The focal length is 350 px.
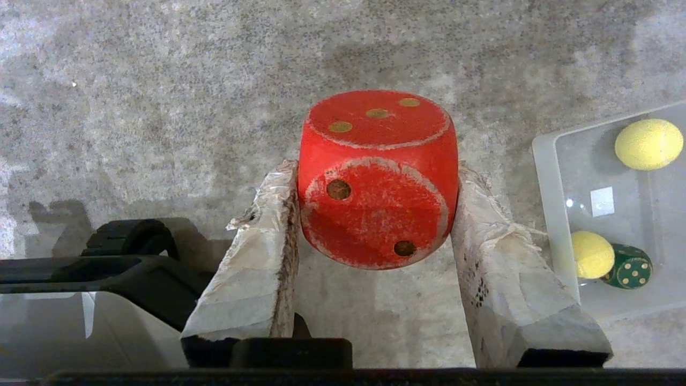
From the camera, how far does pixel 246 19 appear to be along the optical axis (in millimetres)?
471

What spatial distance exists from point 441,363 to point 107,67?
68.8 cm

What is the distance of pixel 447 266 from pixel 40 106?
0.664 m

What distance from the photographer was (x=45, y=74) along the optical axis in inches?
19.82

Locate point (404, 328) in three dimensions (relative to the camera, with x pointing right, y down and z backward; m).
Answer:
(0.097, 0.217, -0.555)

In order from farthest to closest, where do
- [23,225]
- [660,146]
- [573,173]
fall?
[23,225], [573,173], [660,146]

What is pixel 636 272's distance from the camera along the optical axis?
460 millimetres

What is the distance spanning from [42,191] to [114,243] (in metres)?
0.229

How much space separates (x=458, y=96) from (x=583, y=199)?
0.239 m

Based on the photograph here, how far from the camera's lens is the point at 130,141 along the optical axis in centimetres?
51.7

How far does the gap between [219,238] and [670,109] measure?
0.638m

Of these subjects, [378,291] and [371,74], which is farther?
[378,291]

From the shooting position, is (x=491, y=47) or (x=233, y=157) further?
(x=233, y=157)

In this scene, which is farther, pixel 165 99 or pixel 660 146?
pixel 165 99

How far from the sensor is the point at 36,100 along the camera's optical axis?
51.3 cm

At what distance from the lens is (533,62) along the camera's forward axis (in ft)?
1.512

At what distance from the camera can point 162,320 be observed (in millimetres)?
298

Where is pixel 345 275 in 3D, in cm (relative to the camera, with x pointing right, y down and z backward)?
(0.2, 12.7, -54.2)

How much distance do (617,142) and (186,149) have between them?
1.987ft

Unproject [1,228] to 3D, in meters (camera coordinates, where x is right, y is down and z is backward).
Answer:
(-0.564, 0.055, -0.561)

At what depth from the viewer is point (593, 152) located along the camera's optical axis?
0.480m

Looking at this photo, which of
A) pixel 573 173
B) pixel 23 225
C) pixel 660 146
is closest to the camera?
pixel 660 146

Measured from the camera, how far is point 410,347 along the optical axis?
0.561m
